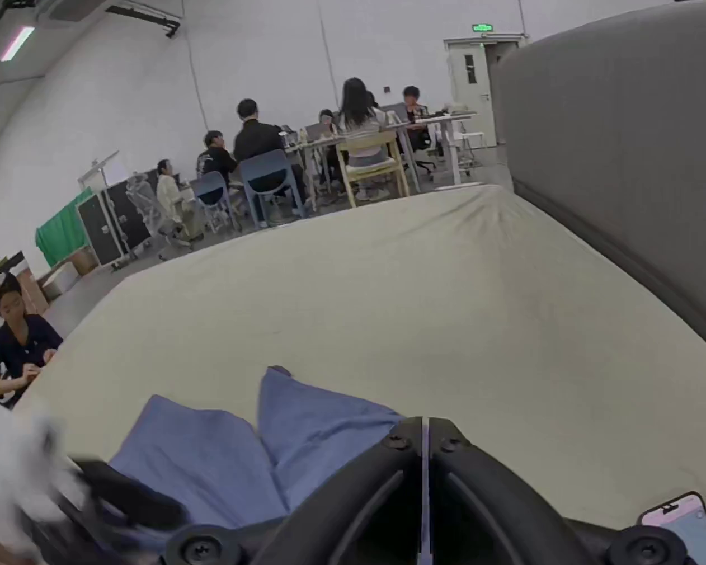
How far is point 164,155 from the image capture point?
5.714 metres

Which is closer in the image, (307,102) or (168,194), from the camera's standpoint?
(168,194)

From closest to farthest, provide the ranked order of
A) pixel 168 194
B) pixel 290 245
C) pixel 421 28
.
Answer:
1. pixel 290 245
2. pixel 168 194
3. pixel 421 28

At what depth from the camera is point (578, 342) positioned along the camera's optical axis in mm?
380

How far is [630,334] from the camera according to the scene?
0.348 metres

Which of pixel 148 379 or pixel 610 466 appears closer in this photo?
pixel 610 466

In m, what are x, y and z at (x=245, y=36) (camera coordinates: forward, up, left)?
(4.584, 4.400, 2.222)

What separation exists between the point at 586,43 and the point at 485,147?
19.086 feet

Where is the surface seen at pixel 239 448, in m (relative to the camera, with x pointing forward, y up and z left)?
(0.392, -0.223, 0.168)

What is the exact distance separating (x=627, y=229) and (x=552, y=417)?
17.00 inches

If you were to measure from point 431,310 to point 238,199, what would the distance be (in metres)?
3.640

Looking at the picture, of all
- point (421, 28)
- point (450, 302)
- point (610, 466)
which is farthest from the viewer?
point (421, 28)

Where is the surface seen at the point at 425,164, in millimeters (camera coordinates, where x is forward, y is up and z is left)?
(4179, 1663, -958)

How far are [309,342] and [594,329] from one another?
490 millimetres

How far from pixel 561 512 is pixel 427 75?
6100mm

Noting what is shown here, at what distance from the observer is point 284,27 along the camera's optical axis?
450.4 centimetres

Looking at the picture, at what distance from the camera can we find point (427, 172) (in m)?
4.073

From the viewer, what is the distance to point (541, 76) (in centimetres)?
62.4

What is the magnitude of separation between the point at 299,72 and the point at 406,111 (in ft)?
9.130

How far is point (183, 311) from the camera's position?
88.3 centimetres

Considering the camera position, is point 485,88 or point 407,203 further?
point 485,88

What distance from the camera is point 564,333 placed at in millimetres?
404

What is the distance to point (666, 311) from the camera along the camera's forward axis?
344 millimetres
